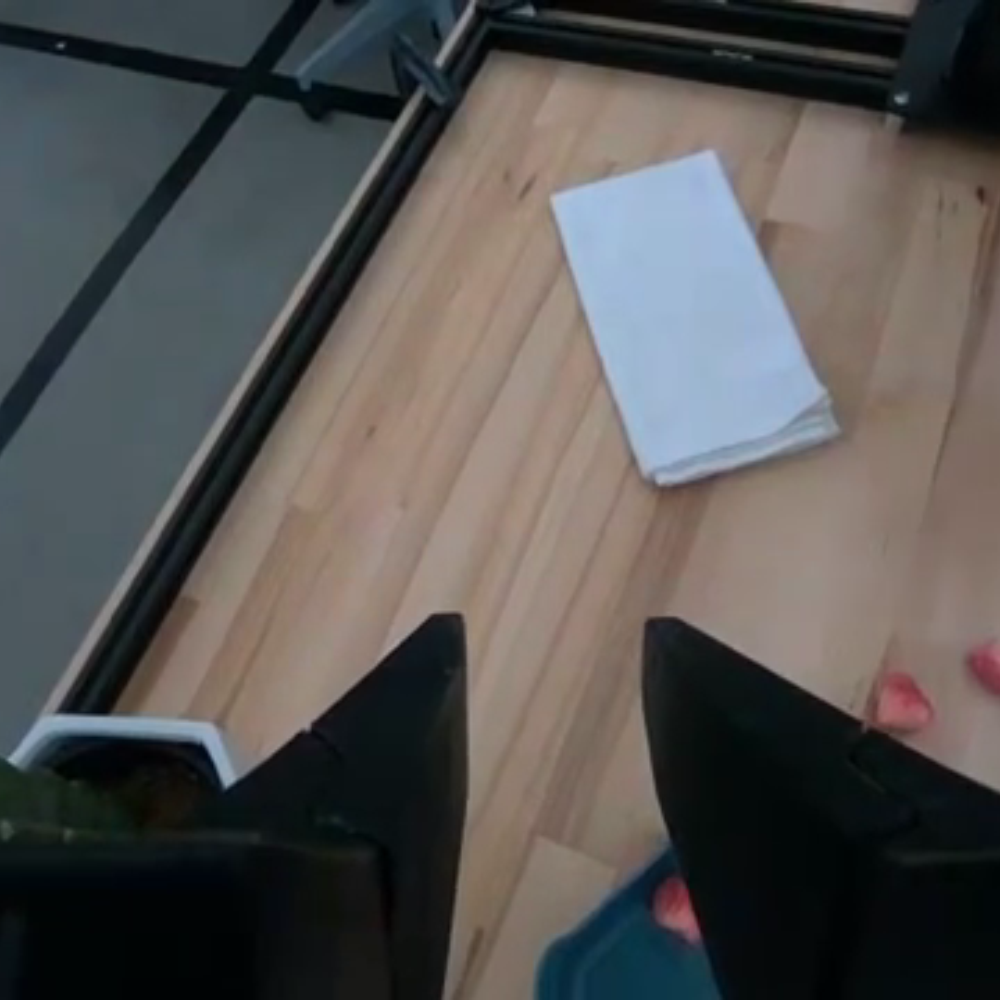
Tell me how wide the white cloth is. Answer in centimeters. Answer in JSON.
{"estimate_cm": 11.6}
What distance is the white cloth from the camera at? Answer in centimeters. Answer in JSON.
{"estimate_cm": 53.0}
